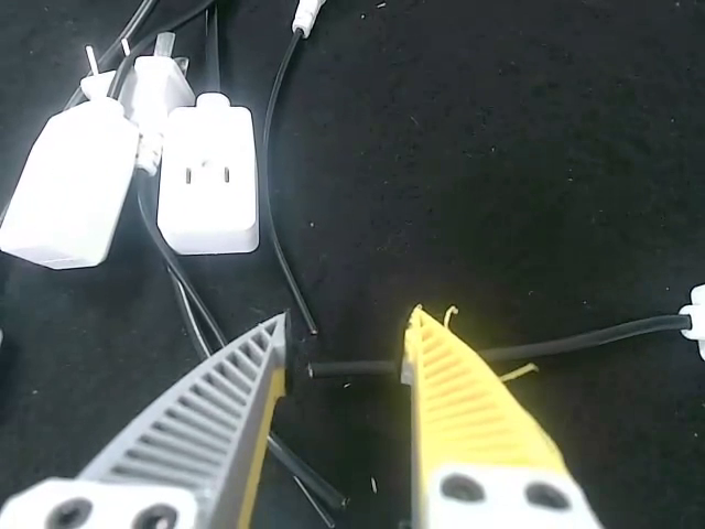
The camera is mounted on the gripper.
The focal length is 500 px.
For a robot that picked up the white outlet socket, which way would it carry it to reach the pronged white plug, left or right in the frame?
Left.
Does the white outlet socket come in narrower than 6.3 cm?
Yes.
